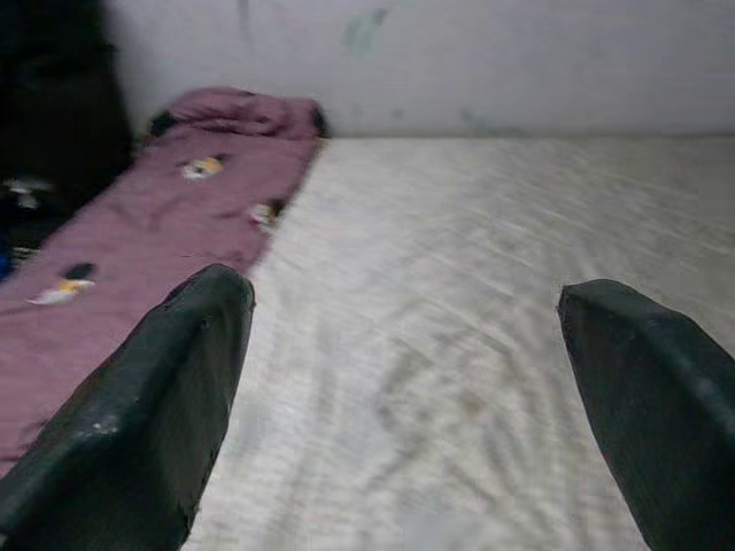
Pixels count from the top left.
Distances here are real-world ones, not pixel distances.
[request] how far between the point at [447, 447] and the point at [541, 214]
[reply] 586 mm
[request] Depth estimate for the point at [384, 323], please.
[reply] 696 mm
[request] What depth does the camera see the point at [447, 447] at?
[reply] 523 mm
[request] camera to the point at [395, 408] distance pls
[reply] 570 mm
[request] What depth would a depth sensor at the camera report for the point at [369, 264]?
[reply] 825 mm
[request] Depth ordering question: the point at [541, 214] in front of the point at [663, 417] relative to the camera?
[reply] no
